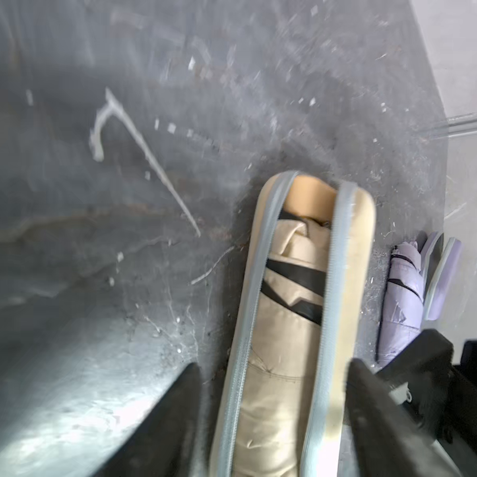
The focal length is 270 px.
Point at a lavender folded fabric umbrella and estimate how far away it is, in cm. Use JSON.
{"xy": [401, 289], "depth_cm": 34.4}
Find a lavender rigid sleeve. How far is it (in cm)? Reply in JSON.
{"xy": [442, 268], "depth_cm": 44.7}
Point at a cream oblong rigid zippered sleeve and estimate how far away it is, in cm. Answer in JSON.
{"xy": [352, 256], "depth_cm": 12.9}
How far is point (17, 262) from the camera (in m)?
0.089
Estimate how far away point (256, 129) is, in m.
0.172
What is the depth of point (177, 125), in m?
0.131
